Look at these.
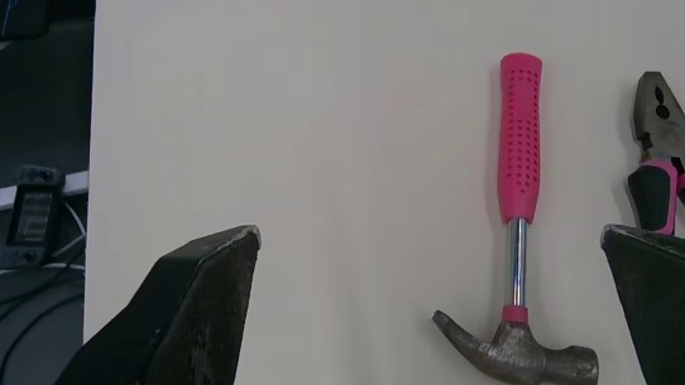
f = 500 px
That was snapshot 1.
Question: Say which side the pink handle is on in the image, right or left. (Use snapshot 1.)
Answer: right

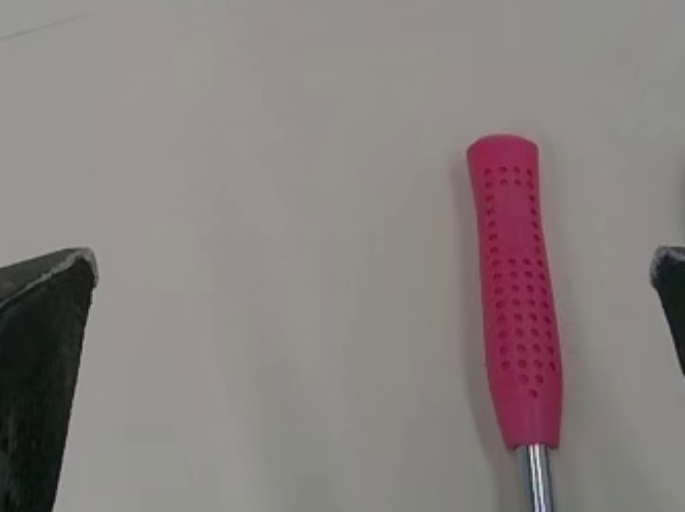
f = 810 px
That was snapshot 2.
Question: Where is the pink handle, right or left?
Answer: right

